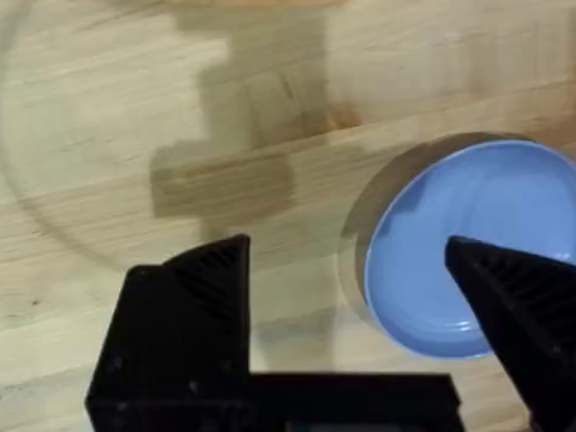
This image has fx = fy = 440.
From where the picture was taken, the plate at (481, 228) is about 35.0 centimeters away.
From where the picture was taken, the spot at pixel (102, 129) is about 28.3 centimeters away.
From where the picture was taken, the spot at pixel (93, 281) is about 31.1 centimeters away.
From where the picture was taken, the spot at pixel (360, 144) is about 31.9 centimeters away.
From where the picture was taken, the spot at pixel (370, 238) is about 34.0 centimeters away.
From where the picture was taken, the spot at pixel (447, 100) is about 32.2 centimeters away.
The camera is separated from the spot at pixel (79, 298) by 31.3 centimeters.
